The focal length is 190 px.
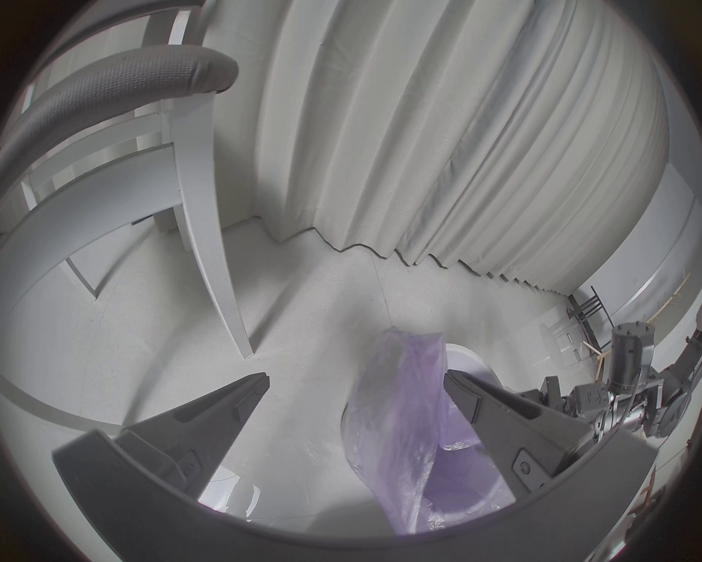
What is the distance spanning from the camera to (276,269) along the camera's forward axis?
525 millimetres

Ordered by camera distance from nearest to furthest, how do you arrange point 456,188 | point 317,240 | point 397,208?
point 456,188
point 397,208
point 317,240

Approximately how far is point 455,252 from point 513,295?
67.6 centimetres

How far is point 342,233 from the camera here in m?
0.586

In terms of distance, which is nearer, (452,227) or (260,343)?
(260,343)

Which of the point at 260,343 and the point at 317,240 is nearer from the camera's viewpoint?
the point at 260,343

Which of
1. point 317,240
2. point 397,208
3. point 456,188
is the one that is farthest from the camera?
point 317,240

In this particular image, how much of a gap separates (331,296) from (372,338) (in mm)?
161

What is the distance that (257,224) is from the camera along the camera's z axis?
60.5 centimetres

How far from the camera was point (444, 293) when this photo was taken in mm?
718

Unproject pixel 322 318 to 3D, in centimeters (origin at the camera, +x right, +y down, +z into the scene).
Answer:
(-7.3, 9.4, 48.0)

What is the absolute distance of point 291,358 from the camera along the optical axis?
1.285ft

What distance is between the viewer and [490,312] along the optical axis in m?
0.760

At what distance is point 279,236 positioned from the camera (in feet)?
1.835

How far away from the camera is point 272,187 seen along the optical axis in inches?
18.47

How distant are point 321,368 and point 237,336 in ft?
0.678

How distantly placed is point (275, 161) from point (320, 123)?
151mm

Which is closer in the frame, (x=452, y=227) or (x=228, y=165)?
(x=228, y=165)

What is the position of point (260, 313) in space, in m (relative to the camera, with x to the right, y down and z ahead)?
(-0.218, 0.075, 0.432)

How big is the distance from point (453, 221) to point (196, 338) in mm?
901

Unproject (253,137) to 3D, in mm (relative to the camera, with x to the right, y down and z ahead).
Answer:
(-259, -384, 394)

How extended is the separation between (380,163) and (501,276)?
114.8 centimetres

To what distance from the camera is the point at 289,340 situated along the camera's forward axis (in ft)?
1.360
